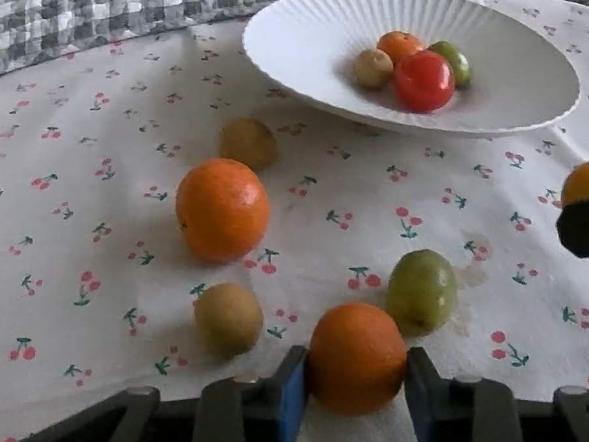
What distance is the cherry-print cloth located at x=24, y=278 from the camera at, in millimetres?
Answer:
approximately 189mm
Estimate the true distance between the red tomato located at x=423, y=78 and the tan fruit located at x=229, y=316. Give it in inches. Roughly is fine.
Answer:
approximately 7in
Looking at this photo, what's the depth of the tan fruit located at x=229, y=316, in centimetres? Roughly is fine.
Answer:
approximately 16cm
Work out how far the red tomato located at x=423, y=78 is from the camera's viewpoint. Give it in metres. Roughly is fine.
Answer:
approximately 0.27m
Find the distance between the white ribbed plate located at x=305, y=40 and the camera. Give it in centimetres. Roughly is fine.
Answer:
approximately 30cm
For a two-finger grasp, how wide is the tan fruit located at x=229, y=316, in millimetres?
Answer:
approximately 24mm
